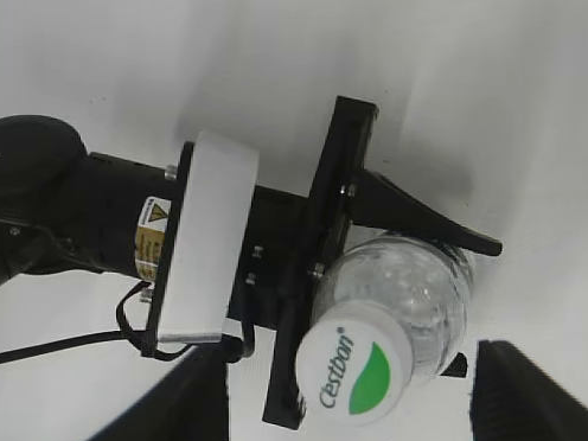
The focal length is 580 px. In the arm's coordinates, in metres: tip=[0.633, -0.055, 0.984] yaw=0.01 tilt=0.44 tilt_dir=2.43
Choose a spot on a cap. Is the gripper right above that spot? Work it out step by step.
Cap: pixel (355, 374)
Spot straight below the gripper: (382, 351)
Gap right in the image ≈ -0.007 m
Gap up in the image ≈ -0.006 m
Image right, in the arm's axes = (cos(yaw), sin(yaw)) = (cos(0.01), sin(0.01)) = (1.000, 0.010)
Image up, in the arm's axes = (-sin(yaw), cos(yaw)) = (-0.010, 1.000)
Move = gap right * image right + gap up * image up = -0.007 * (1.000, 0.010) + (-0.006) * (-0.010, 1.000) = (-0.007, -0.006) m
Target = tip + move = (0.633, -0.055) + (-0.007, -0.006) = (0.626, -0.061) m
Distance to move = sqrt((-0.007)^2 + (-0.006)^2) = 0.009 m
Lined up (within 0.02 m)? 0.009 < 0.02, so yes
